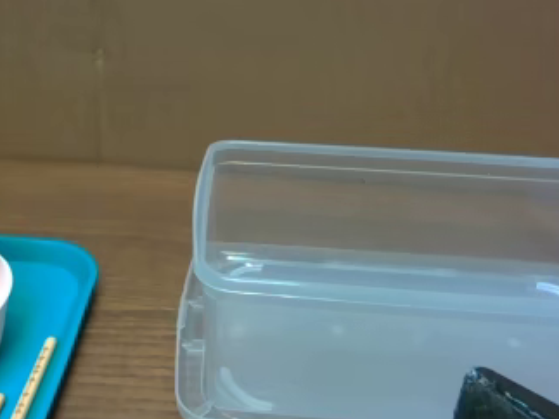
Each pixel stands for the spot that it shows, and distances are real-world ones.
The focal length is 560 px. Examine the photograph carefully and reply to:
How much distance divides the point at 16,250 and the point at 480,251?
1.226ft

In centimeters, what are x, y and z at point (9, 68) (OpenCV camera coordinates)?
(-29.2, -15.3, 56.6)

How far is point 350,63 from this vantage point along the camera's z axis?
1.911ft

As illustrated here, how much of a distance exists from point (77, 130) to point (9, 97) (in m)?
0.08

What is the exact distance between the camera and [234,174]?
1.391 ft

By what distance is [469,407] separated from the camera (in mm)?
98

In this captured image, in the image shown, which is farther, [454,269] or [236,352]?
[454,269]

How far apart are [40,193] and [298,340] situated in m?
0.37

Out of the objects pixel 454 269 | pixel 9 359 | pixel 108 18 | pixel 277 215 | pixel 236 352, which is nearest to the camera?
pixel 236 352

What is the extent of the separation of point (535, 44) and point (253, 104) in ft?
0.91

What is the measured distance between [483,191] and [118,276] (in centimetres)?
28.6

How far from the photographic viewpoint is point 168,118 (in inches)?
23.72

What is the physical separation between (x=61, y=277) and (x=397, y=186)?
0.27 metres

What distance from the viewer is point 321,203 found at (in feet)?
1.47

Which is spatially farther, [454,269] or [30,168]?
[30,168]

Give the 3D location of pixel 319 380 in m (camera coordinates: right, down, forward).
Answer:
(0.020, 0.090, 0.309)

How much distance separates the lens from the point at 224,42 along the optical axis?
1.856 feet

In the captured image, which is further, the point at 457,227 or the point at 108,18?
the point at 108,18

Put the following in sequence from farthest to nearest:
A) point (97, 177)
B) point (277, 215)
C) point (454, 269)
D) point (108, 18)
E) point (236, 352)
point (97, 177), point (108, 18), point (454, 269), point (277, 215), point (236, 352)

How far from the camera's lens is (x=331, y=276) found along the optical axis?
0.46 metres

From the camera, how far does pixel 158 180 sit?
60.0 centimetres

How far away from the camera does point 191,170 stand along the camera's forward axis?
24.88 inches

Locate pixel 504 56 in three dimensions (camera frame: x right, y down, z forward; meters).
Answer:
(0.217, -0.151, 0.588)
